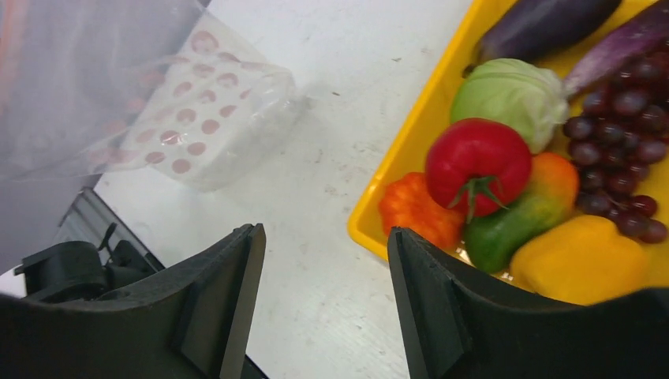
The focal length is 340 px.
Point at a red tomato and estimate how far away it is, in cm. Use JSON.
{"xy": [480, 155], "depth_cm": 25.4}
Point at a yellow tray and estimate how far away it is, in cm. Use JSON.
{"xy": [426, 124], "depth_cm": 35.7}
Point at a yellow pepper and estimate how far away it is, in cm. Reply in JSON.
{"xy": [581, 264], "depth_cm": 24.9}
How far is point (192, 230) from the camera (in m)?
0.516
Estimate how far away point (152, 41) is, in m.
0.647
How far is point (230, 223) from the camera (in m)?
0.489
